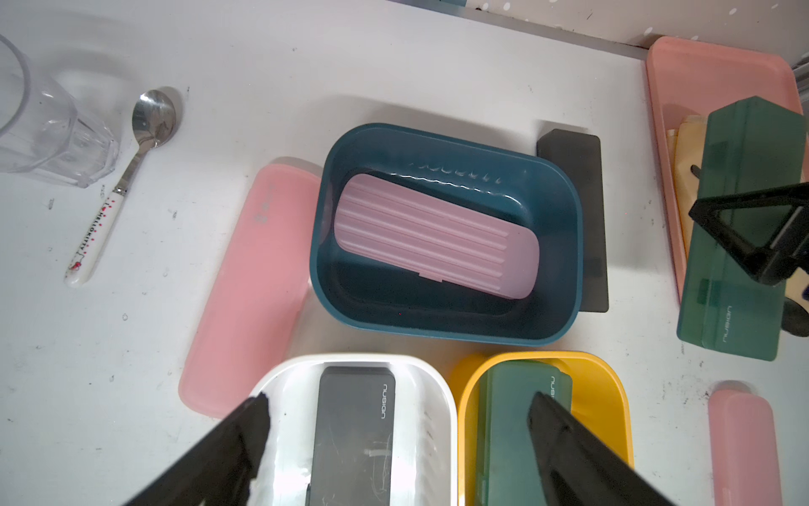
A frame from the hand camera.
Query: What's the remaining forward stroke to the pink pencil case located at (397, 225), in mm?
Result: 195
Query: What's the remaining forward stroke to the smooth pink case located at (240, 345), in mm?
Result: 127
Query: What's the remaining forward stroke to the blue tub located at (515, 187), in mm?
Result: 241
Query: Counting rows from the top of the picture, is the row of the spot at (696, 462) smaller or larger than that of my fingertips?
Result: Larger
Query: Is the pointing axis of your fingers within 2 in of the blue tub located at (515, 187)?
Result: No
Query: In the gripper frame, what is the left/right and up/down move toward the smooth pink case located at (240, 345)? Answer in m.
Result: left by 0.142, down by 0.100
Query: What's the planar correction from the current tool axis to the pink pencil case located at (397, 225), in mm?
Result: left by 2, down by 20
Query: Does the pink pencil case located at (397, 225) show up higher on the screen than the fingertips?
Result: Yes
